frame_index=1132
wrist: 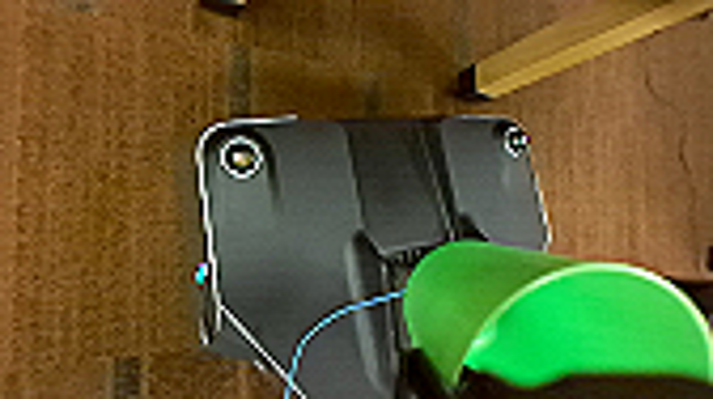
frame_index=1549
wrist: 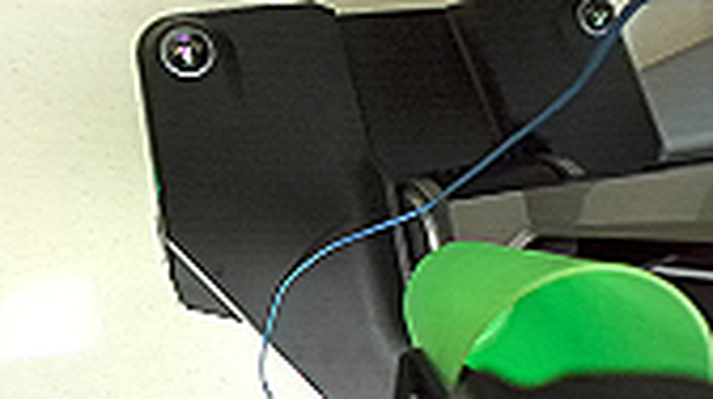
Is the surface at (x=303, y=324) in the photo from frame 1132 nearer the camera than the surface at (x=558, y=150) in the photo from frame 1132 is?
yes
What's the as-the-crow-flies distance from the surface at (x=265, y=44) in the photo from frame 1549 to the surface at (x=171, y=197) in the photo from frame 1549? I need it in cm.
Close to 19.5 cm.
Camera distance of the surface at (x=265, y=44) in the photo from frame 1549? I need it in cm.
Looks like 42.9 cm.
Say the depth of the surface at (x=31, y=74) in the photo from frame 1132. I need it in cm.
Maybe 66.5 cm.
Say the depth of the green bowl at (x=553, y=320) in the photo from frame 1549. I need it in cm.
17.1 cm or so.
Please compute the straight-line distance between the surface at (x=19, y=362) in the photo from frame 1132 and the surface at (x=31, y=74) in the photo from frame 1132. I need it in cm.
Roughly 49.0 cm in a straight line.
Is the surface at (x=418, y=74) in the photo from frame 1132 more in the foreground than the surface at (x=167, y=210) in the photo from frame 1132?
no
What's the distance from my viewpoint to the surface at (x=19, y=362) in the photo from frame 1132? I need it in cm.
Its depth is about 63.8 cm.
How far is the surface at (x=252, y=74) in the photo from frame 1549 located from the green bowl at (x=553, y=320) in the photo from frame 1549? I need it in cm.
Best guess: 37.3 cm.
